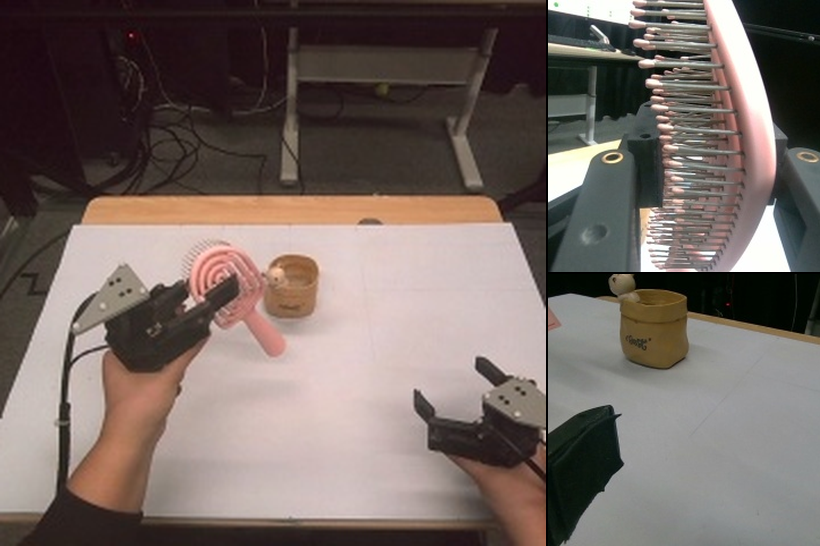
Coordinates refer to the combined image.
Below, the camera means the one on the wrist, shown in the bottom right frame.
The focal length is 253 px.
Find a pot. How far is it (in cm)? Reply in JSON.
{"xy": [654, 330], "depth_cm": 27.9}
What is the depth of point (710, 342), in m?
0.39
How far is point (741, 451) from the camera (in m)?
0.20
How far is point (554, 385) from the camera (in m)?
0.27
